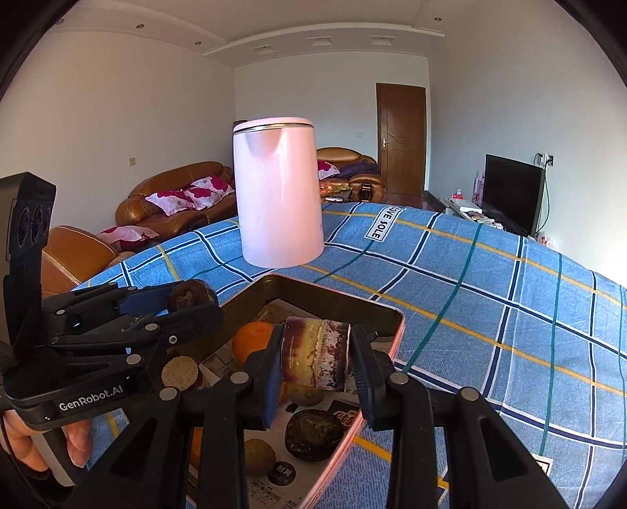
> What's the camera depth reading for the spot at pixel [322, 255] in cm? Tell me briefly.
In this image, the depth of the spot at pixel [322, 255] is roughly 38.3 centimeters.
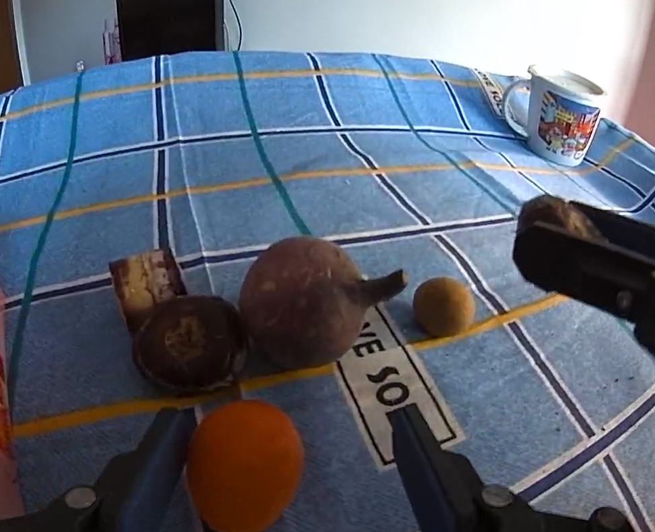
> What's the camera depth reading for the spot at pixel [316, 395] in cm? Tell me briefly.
In this image, the depth of the spot at pixel [316, 395] is roughly 14.9 centimeters.
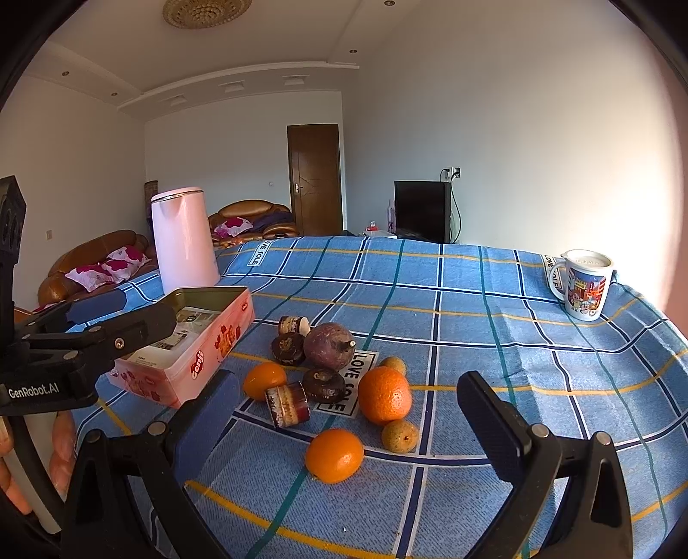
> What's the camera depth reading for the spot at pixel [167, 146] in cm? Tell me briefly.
In this image, the depth of the spot at pixel [167, 146] is roughly 313.3 centimeters.
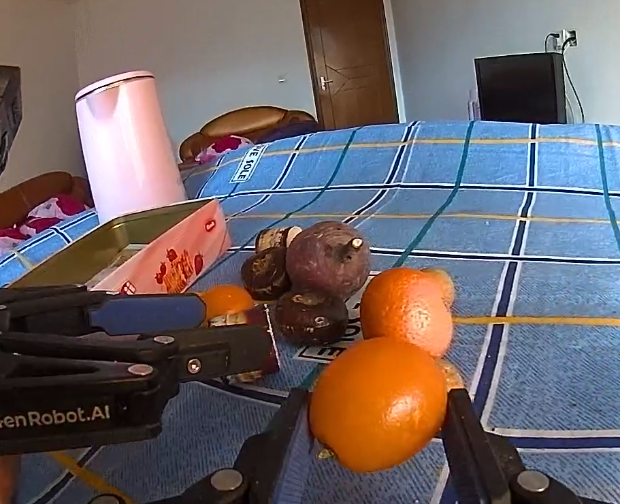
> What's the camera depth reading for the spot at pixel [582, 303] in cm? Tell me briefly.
In this image, the depth of the spot at pixel [582, 303] is roughly 18.8 centimeters.
